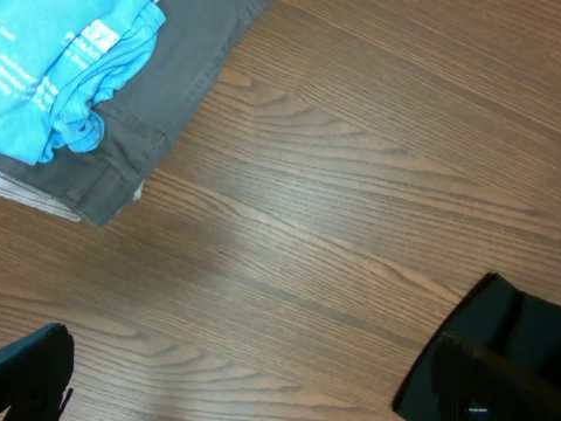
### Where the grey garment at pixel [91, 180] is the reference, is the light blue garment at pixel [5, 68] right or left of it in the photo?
left

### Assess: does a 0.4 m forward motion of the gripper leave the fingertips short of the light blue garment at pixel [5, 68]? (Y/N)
N

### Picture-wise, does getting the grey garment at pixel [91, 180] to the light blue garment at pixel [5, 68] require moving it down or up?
up

